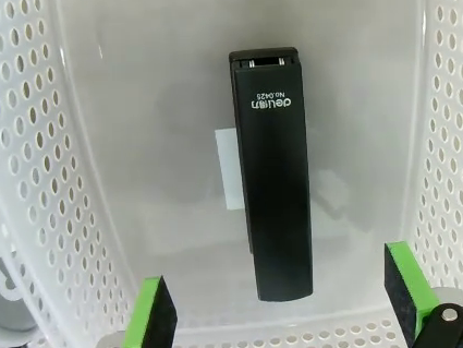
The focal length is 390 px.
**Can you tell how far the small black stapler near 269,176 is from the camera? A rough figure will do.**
About 0.18 meters from the camera.

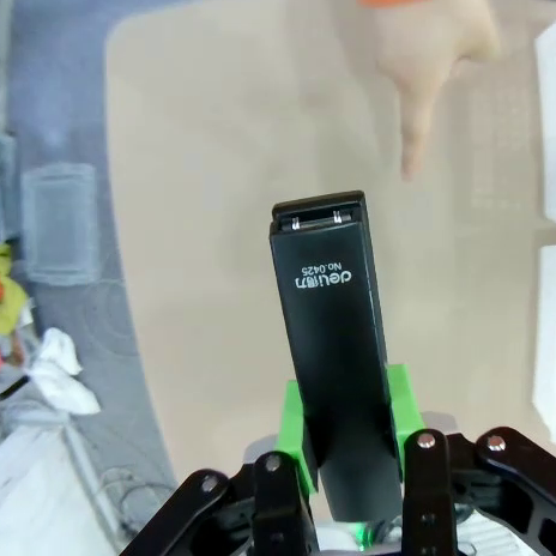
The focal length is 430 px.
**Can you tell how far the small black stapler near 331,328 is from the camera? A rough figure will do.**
About 0.13 meters from the camera.

